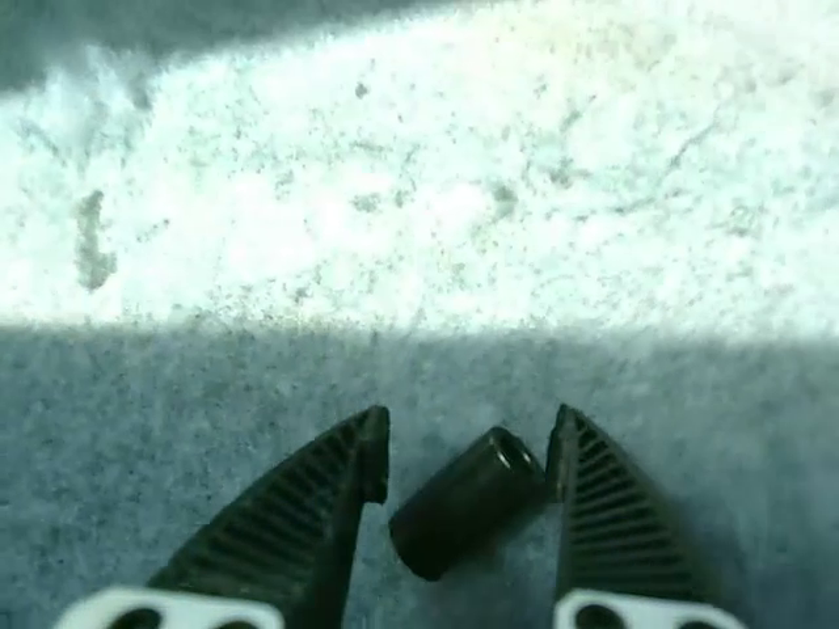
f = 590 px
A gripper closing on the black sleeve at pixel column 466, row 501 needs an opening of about 1.8 centimeters.
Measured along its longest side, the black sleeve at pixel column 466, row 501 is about 3.8 centimeters.
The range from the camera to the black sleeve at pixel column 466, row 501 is 12.6 centimeters.
